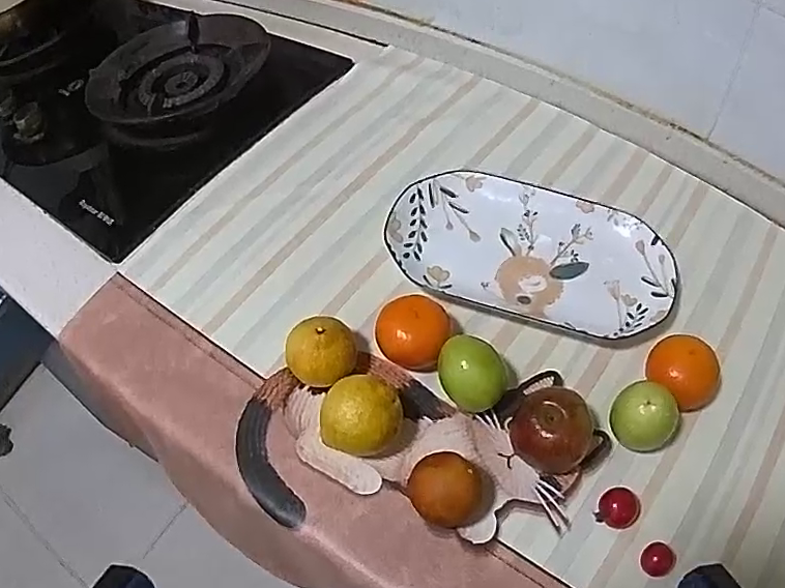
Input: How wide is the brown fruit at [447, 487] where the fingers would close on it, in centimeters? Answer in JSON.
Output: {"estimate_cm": 5.5}
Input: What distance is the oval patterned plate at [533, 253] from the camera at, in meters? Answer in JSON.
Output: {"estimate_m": 0.595}
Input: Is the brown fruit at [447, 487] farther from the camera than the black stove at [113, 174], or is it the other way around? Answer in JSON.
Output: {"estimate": "black stove"}
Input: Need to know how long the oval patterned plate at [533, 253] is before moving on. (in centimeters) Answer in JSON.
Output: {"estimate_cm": 28.3}
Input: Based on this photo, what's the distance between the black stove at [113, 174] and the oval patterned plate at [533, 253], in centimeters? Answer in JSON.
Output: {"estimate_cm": 49.6}
